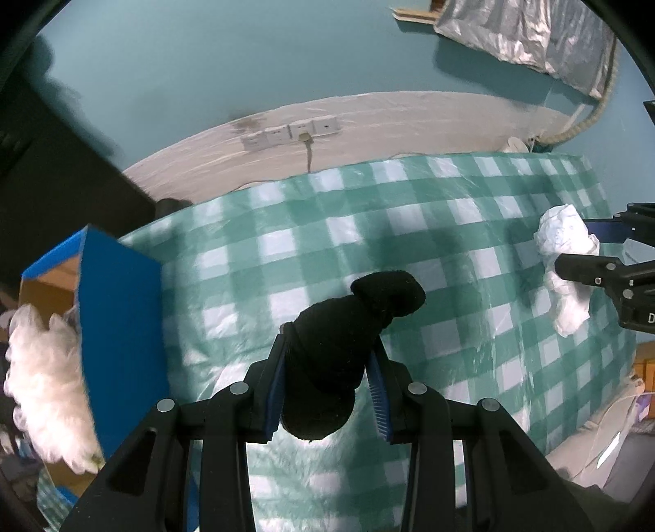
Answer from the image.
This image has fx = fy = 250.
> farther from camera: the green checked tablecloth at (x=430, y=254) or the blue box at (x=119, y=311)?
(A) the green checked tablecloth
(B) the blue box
(A) the green checked tablecloth
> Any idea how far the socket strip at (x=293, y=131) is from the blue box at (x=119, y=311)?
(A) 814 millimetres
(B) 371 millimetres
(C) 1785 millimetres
(A) 814 millimetres
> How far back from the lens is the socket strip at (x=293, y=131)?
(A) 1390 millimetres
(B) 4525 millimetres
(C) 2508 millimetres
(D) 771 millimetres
(D) 771 millimetres
